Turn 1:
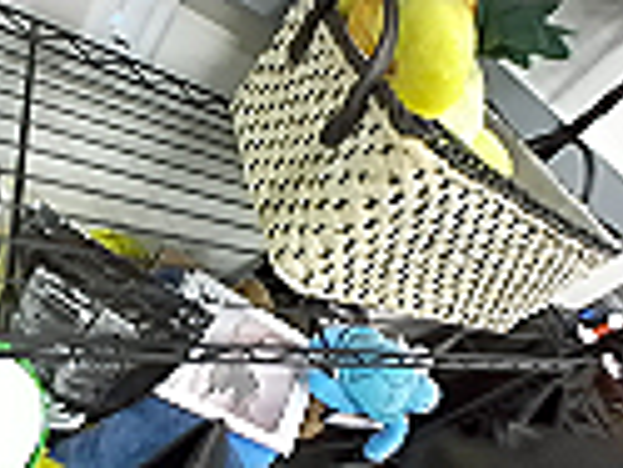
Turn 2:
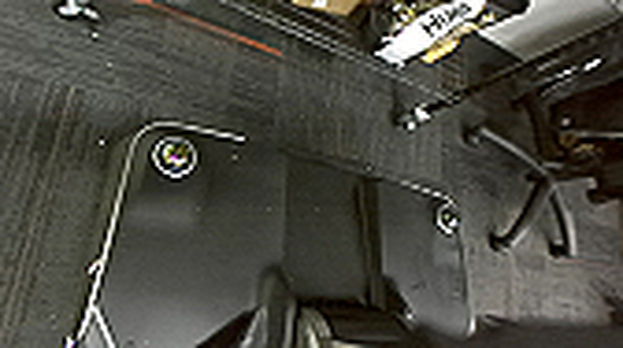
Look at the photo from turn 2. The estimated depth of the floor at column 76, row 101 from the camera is 64.5 centimetres.
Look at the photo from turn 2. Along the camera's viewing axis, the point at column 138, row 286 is 40.2 centimetres out.
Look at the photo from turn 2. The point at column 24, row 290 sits 56.4 centimetres from the camera.
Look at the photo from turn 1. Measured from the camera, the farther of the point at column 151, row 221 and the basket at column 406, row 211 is the point at column 151, row 221.
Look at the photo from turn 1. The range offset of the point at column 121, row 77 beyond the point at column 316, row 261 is 13.4 centimetres.
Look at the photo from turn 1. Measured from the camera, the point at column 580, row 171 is 98.3 centimetres away.
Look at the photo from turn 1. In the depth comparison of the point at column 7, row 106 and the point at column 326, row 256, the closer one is the point at column 326, row 256.
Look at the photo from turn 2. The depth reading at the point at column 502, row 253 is 122.3 centimetres.
